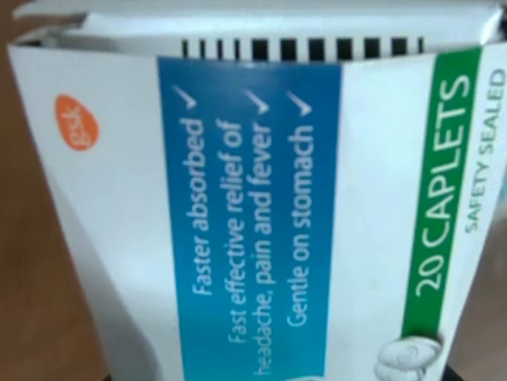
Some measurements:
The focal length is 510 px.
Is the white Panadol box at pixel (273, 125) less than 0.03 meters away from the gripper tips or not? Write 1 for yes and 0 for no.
0
